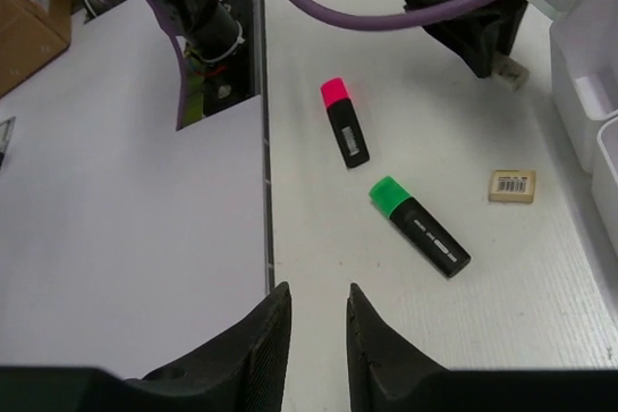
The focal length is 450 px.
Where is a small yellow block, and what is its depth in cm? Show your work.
Location: (511, 186)
Edge pixels: (490, 186), (534, 186)
Span in pixels = 534 − 490 = 44 px
Real span ≈ 3.2 cm
Depth = focal length × real span / span in pixels = 450 × 3.2 / 44 = 32.7 cm
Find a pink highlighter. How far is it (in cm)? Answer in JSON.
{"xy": [340, 110], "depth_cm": 43.9}
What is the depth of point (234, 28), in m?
0.538
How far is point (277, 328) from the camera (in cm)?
12.0
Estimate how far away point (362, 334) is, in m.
0.100
